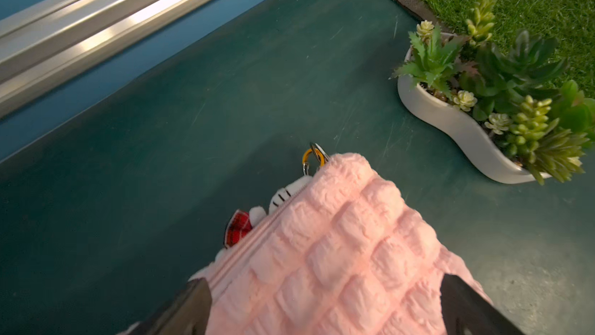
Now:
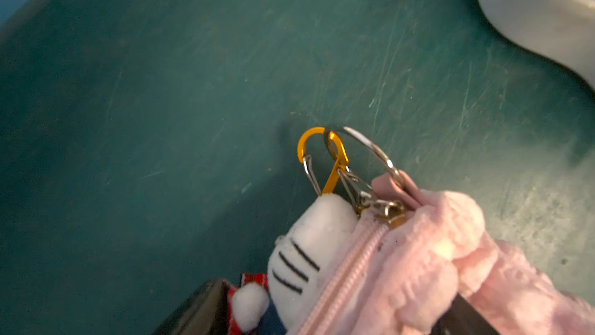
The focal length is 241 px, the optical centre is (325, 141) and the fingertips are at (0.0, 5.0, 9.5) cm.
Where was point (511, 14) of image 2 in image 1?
[411, 102]
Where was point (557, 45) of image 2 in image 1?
[434, 120]
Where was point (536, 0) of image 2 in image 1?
[418, 97]
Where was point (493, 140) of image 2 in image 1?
[401, 166]
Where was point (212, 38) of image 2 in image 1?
[255, 90]
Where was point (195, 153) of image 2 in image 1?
[235, 147]
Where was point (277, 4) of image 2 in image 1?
[291, 81]
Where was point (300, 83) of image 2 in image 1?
[298, 122]
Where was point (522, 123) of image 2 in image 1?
[418, 159]
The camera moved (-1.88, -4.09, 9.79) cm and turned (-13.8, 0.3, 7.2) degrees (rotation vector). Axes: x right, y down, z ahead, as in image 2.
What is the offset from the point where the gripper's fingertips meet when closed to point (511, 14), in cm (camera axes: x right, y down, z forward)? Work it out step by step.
Same point in image 1: (411, 102)
Lens distortion: small
Corrected for the turn = (411, 102) rotated by (13.8, -0.3, -7.2) degrees = (406, 27)
Parallax in x = 406 − 511 = -105 px
Pixels from centre = 406 − 325 = 81 px
Depth = (focal length × move right − pixels from centre × move ahead) ÷ parallax = (241 × (-1.88) − 81 × 9.79) ÷ (-105) = (-453.08 − 792.99) ÷ (-105) = -1246.07 ÷ (-105) = 11.9 cm
Right of the camera ≈ 9.2 cm
Down from the camera ≈ -5.9 cm
Offset = (right, down, depth) − fingertips = (9.2, -5.9, 11.9) − (0.0, 5.0, 9.5) = (9.2, -10.9, 2.4) cm
Would closing now pinch that exact spot? no
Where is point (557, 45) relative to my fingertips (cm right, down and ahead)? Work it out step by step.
Same point in image 1: (434, 120)
Lens distortion: small
Corrected for the turn = (434, 120) rotated by (13.8, -0.3, -7.2) degrees = (431, 45)
Parallax in x = 431 − 557 = -126 px
Pixels from centre = 431 − 325 = 106 px
Depth = (focal length × move right − pixels from centre × move ahead) ÷ parallax = (241 × (-1.88) − 106 × 9.79) ÷ (-126) = (-453.08 − 1037.74) ÷ (-126) = -1490.82 ÷ (-126) = 11.8 cm
Right of the camera ≈ 11.4 cm
Down from the camera ≈ -4.4 cm
Offset = (right, down, depth) − fingertips = (11.4, -4.4, 11.8) − (0.0, 5.0, 9.5) = (11.4, -9.4, 2.3) cm
Would closing now pinch that exact spot? no
